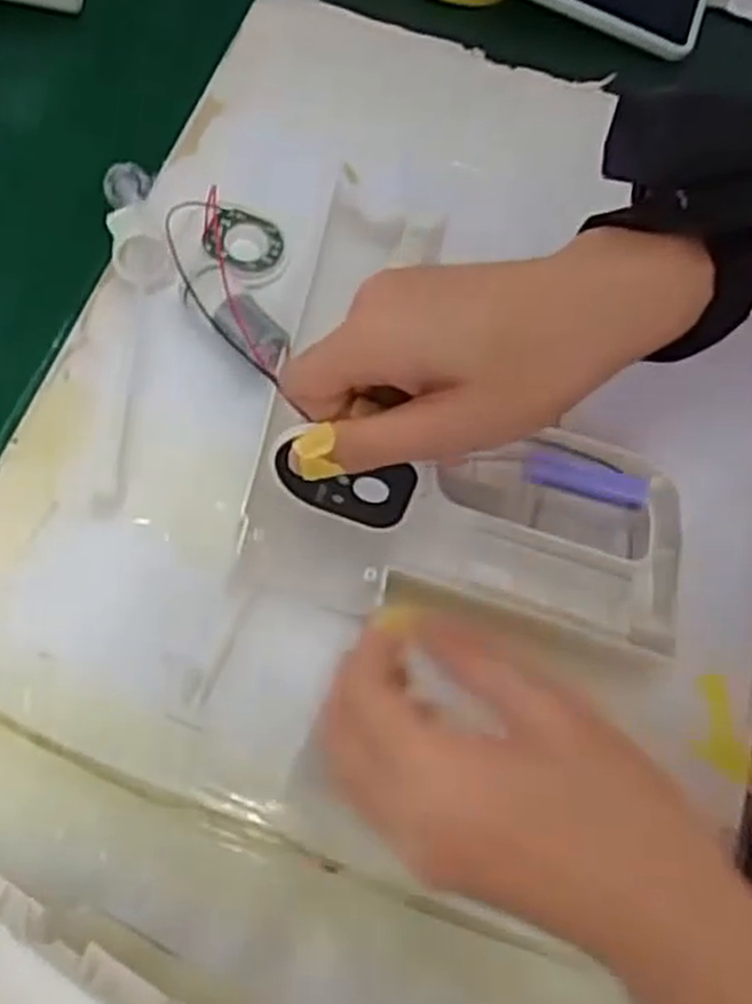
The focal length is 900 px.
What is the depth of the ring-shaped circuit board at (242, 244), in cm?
45.2
